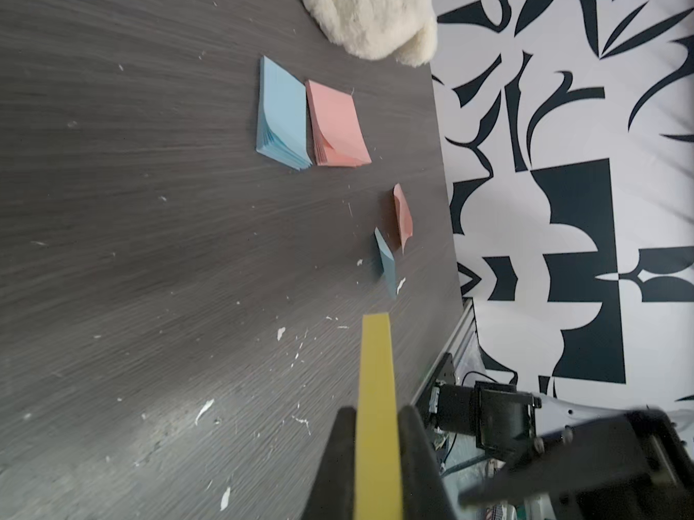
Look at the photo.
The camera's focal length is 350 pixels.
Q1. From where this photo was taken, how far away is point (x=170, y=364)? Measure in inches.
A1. 8.4 in.

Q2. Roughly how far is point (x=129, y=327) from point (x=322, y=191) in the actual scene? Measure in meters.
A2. 0.198 m.

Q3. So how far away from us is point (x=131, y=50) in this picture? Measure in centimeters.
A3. 19.7 cm.

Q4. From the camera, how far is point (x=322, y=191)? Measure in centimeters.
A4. 34.1 cm.

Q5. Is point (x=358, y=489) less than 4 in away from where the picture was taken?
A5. Yes.

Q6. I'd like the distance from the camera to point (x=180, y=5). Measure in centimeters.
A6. 22.2 cm.

